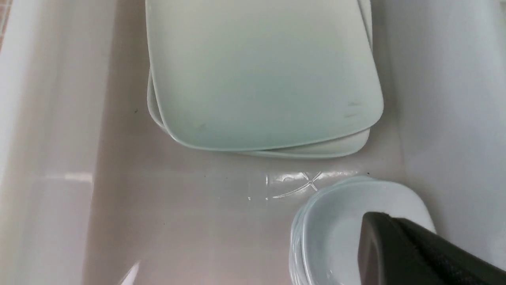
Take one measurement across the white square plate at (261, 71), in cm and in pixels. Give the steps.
True size ≈ 24.9 cm
Edge pixels: (148, 79), (378, 79)
Size in pixels = 378 - 148 = 230 px
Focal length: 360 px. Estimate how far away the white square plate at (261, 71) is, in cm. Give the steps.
Depth = focal length * true size / size in pixels = 360 * 24.9 / 230 = 39.0 cm
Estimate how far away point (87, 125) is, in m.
0.360
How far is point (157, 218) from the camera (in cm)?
35.6
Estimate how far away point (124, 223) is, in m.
0.350
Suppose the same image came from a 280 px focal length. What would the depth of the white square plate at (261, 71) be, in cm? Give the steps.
Depth = focal length * true size / size in pixels = 280 * 24.9 / 230 = 30.3 cm
